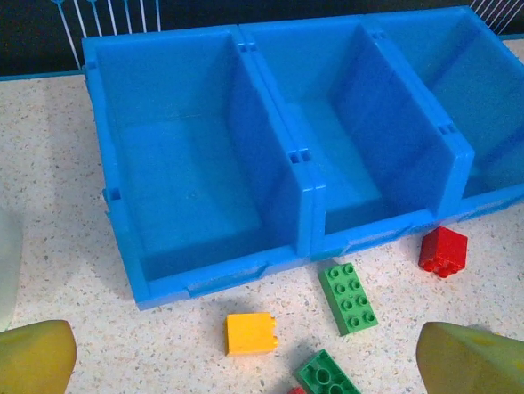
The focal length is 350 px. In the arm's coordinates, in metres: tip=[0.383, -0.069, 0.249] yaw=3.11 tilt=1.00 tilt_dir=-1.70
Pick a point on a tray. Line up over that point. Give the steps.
Tray: at (306, 192)
Going straight down, the gripper lands at: (204, 388)
Offset right in the image ≈ 0.066 m
Offset up in the image ≈ 0.134 m
Image right, in the arm's axes = (cos(yaw), sin(yaw)) = (cos(3.11), sin(3.11)) = (-1.000, 0.032)
Image up, in the arm's axes = (-sin(yaw), cos(yaw)) = (-0.032, -1.000)
Move = offset right × image right + offset up × image up = 0.066 × (-1.000, 0.032) + 0.134 × (-0.032, -1.000) = (-0.070, -0.132) m
New position = tip + move = (0.383, -0.069) + (-0.070, -0.132) = (0.313, -0.201) m
Distance to move = √((-0.070)² + (-0.132)²) = 0.149 m
Lined up to begin with (within 0.02 m)? 0.149 ≥ 0.02, so no
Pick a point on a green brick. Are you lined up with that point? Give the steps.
Green brick: at (348, 296)
Going straight down, the gripper lands at: (204, 388)
Offset right in the image ≈ 0.132 m
Offset up in the image ≈ 0.081 m
Image right, in the arm's axes = (cos(yaw), sin(yaw)) = (cos(3.11), sin(3.11)) = (-1.000, 0.032)
Image up, in the arm's axes = (-sin(yaw), cos(yaw)) = (-0.032, -1.000)
Move = offset right × image right + offset up × image up = 0.132 × (-1.000, 0.032) + 0.081 × (-0.032, -1.000) = (-0.135, -0.077) m
New position = tip + move = (0.383, -0.069) + (-0.135, -0.077) = (0.248, -0.146) m
Distance to move = √((-0.135)² + (-0.077)²) = 0.155 m
Lined up (within 0.02 m)? 0.155 ≥ 0.02, so no
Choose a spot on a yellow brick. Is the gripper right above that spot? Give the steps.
Yellow brick: at (250, 333)
Going straight down, the gripper lands at: (204, 388)
Offset right in the image ≈ 0.035 m
Offset up in the image ≈ 0.041 m
Image right, in the arm's axes = (cos(yaw), sin(yaw)) = (cos(3.11), sin(3.11)) = (-1.000, 0.032)
Image up, in the arm's axes = (-sin(yaw), cos(yaw)) = (-0.032, -1.000)
Move = offset right × image right + offset up × image up = 0.035 × (-1.000, 0.032) + 0.041 × (-0.032, -1.000) = (-0.036, -0.040) m
New position = tip + move = (0.383, -0.069) + (-0.036, -0.040) = (0.347, -0.109) m
Distance to move = √((-0.036)² + (-0.040)²) = 0.054 m
Lined up (within 0.02 m)? 0.054 ≥ 0.02, so no
